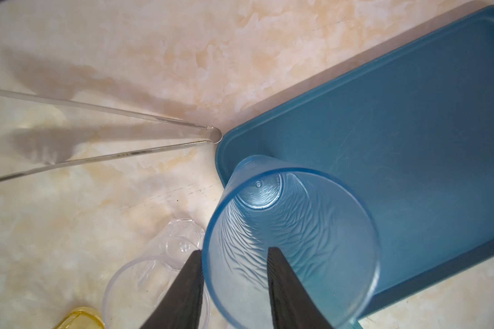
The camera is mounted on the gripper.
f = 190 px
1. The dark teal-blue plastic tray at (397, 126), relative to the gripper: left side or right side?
My answer: right.
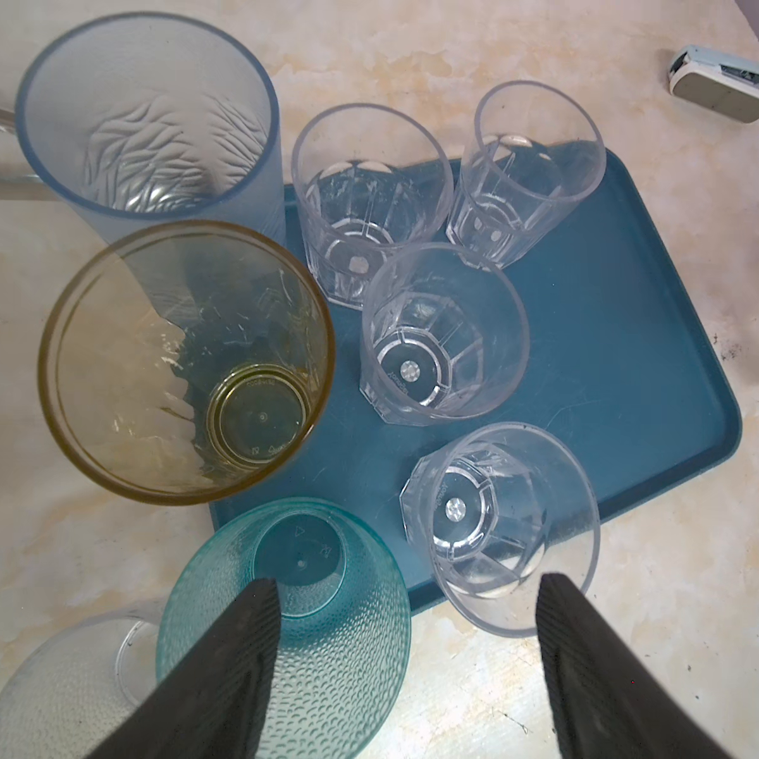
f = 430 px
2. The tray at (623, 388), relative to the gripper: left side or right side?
My answer: right.
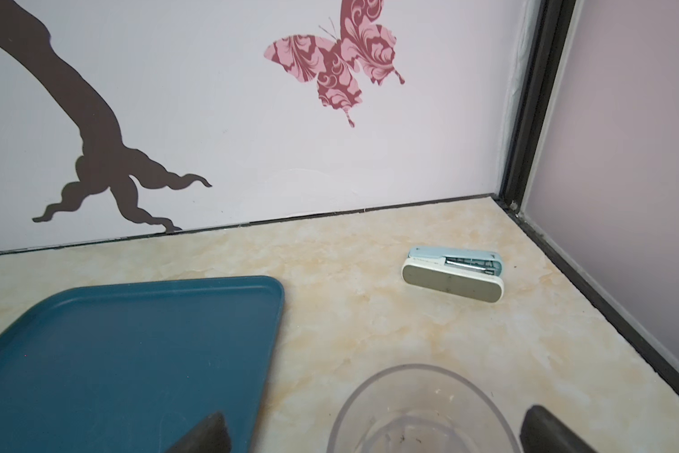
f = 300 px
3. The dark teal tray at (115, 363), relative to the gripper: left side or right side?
My answer: left.
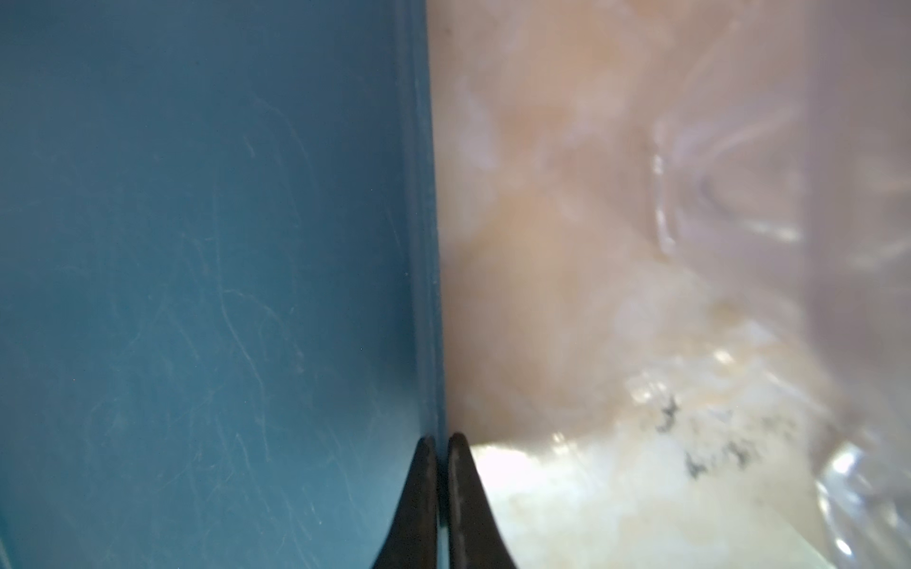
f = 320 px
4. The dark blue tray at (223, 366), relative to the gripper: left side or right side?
My answer: left.
